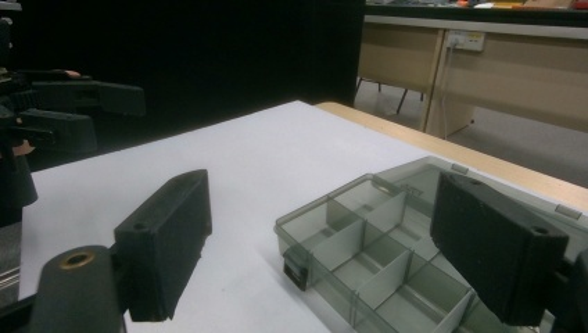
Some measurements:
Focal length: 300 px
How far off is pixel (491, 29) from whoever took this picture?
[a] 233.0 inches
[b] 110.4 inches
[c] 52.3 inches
c
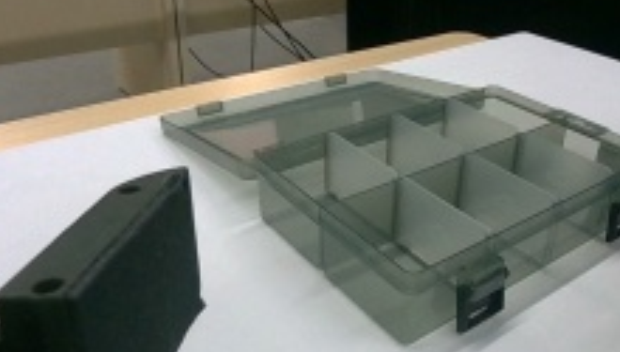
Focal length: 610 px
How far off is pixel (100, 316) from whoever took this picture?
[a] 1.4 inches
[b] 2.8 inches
b
